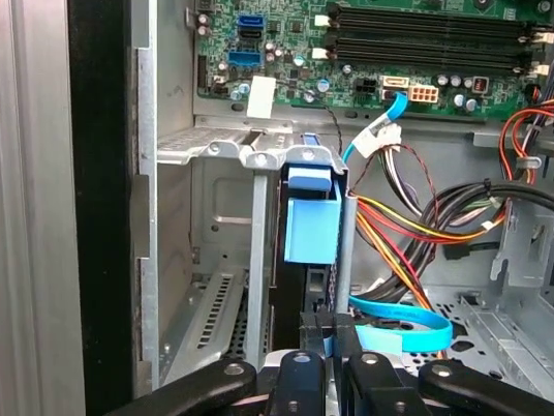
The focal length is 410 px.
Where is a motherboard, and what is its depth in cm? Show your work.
Position in the image: (357, 11)
Opposite edges: (196, 19), (550, 19)
Size in the image = 550 - 196 = 354 px
True size ~ 24.4 cm
Distance from the camera = focal length * true size / size in the image = 410 * 24.4 / 354 = 28.3 cm
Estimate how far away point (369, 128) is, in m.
0.24
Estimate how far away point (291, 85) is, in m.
0.29
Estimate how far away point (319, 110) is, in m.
0.30
